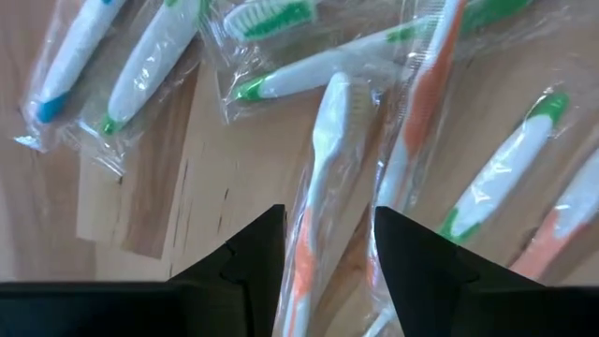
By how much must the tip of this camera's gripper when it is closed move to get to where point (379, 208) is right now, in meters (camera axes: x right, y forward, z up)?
(0.016, -0.008, 0.007)

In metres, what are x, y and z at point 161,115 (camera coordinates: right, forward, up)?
(-0.059, 0.127, 0.023)

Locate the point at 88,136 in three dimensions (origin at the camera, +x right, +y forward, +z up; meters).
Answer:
(-0.093, 0.131, 0.015)

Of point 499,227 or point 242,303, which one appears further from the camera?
point 499,227

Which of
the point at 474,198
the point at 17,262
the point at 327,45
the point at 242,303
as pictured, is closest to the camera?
the point at 242,303

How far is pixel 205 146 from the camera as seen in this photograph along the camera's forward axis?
5.21 inches

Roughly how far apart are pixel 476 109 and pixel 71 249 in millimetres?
205

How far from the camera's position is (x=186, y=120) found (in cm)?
12.8

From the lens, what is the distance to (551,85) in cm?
11.9

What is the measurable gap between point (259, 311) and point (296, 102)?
81mm

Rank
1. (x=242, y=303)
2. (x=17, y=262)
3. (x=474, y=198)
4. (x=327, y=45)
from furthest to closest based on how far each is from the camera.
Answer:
(x=17, y=262) > (x=474, y=198) > (x=327, y=45) > (x=242, y=303)

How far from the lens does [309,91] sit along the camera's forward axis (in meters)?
0.122

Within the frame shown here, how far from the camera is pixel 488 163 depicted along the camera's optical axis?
0.132 metres

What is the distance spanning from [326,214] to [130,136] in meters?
0.094

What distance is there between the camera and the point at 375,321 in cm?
16.9

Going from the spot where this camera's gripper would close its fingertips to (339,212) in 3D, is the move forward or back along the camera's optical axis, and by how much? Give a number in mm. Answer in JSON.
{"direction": "forward", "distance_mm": 34}

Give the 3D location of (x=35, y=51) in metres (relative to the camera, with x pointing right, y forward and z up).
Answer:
(-0.105, 0.118, 0.047)

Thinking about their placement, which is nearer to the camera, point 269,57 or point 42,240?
point 269,57

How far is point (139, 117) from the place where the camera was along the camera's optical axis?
128 mm

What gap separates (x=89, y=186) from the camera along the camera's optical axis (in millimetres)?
141

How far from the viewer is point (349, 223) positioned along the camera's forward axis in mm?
146

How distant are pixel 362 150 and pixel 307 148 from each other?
24 millimetres

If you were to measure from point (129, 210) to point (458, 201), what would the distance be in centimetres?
15.6

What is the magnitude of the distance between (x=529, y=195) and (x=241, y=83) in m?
0.136

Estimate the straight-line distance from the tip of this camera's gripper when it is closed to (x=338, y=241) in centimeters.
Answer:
4.4

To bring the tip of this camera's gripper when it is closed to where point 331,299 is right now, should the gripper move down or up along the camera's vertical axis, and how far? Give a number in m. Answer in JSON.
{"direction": "down", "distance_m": 0.051}

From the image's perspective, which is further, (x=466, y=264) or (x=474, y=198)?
(x=474, y=198)
